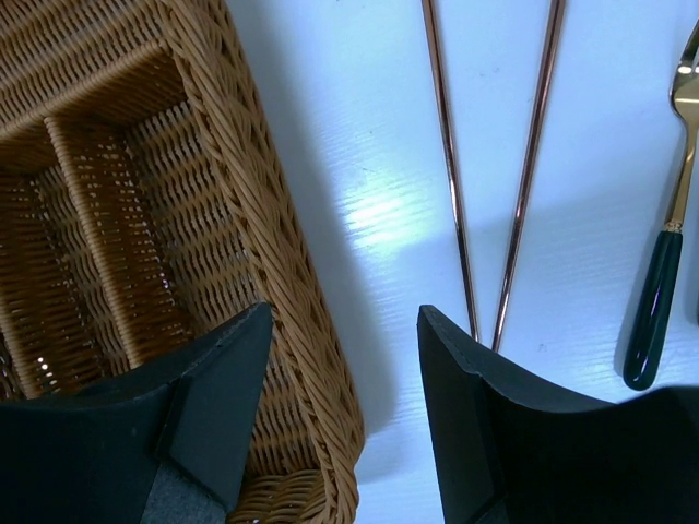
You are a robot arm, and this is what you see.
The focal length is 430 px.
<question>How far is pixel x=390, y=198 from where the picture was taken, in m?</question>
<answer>About 0.248 metres</answer>
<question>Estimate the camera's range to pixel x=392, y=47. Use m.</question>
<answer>About 0.235 metres</answer>
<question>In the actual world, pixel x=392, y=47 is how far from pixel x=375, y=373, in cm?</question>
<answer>About 19.1 centimetres</answer>
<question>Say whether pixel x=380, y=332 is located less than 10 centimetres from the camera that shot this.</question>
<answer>No</answer>
